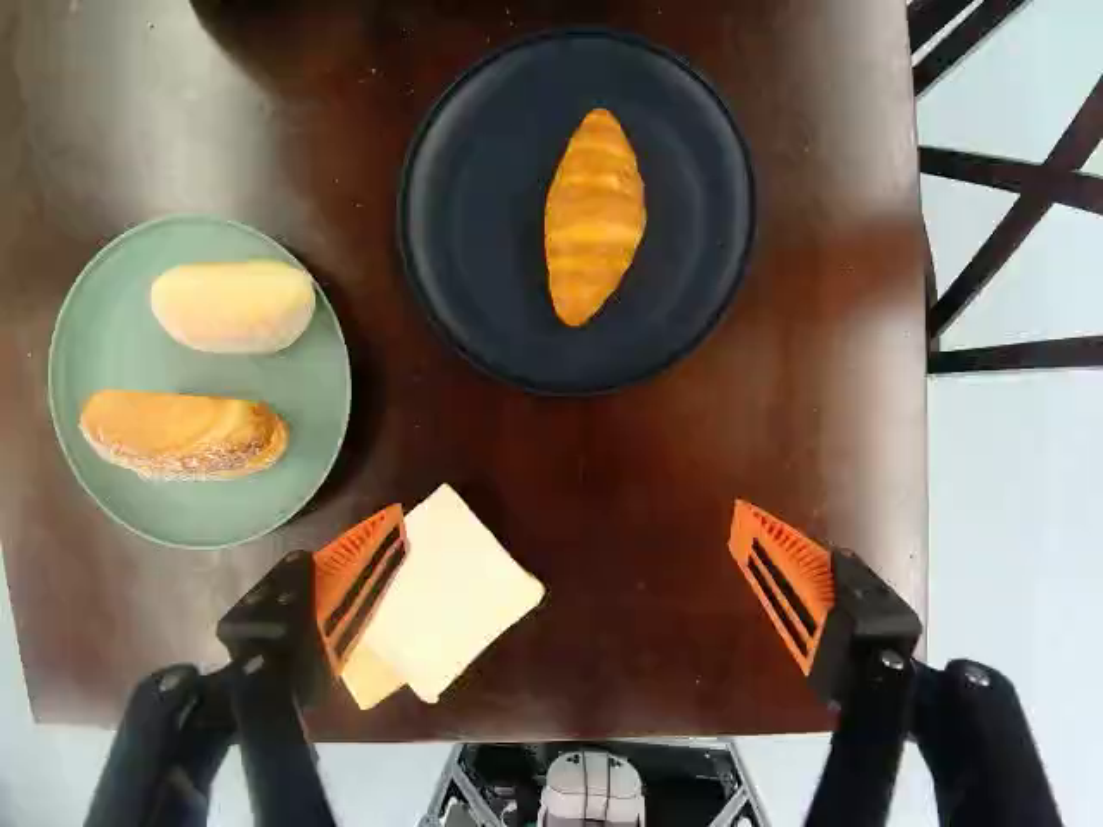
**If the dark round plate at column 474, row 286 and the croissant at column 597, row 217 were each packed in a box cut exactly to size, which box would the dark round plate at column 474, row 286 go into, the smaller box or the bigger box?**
The bigger box.

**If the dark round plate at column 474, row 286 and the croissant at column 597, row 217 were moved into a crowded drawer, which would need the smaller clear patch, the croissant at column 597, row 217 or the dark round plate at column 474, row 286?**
The croissant.

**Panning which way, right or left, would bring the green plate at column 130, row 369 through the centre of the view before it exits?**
Left.

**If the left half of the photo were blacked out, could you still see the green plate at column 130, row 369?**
No.

